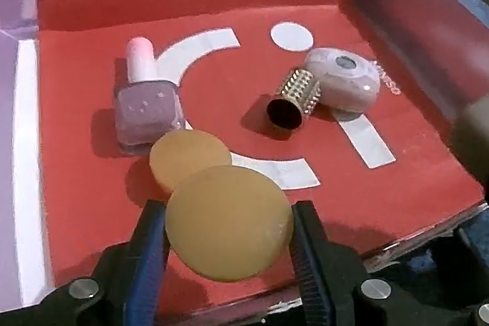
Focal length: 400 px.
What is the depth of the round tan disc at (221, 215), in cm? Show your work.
Real size ≈ 3.6 cm
Edges: (185, 179), (270, 264)
Size in pixels = √((270 - 185)² + (264 - 179)²) = 120 px
Depth = focal length · real size / size in pixels = 400 · 3.6 / 120 = 12.0 cm
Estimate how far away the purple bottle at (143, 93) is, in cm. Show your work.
Real size ≈ 3.3 cm
Edges: (114, 100), (176, 86)
Size in pixels = √((176 - 114)² + (100 - 86)²) = 64 px
Depth = focal length · real size / size in pixels = 400 · 3.3 / 64 = 20.6 cm
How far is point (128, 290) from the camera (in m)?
0.078
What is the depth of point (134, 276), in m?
0.082
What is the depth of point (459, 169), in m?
0.221
